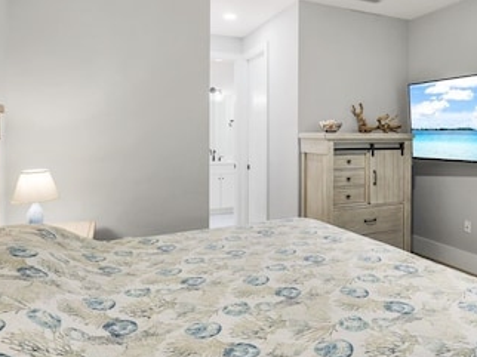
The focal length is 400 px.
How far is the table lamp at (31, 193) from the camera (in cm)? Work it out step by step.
Opposite edges: (34, 168), (34, 224)
Physical span: about 33.3 cm
Apparent span = 224 - 168 = 56 px
Depth = focal length * physical span / apparent span = 400 * 33.3 / 56 = 237.9 cm
